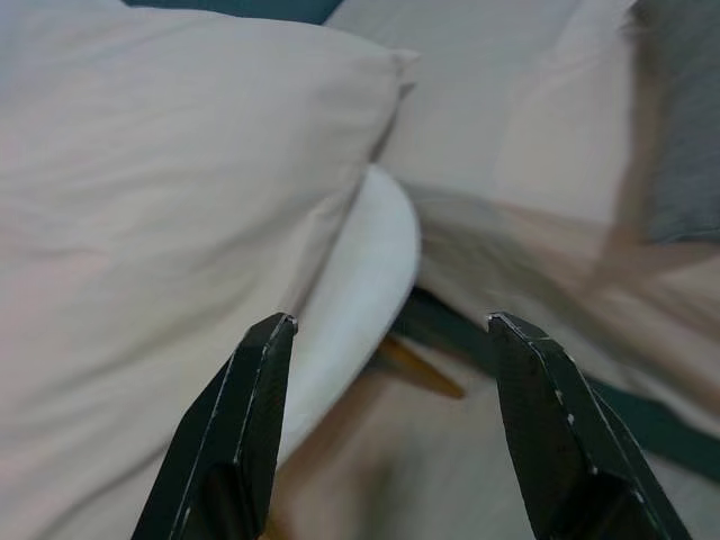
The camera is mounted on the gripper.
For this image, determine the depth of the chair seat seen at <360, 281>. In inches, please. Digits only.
16.6
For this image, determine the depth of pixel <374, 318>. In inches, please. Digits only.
16.0
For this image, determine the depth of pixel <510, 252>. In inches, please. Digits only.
17.1
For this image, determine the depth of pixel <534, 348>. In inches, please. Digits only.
3.5
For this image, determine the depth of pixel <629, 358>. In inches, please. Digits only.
17.0
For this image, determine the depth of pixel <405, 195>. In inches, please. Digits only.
18.9
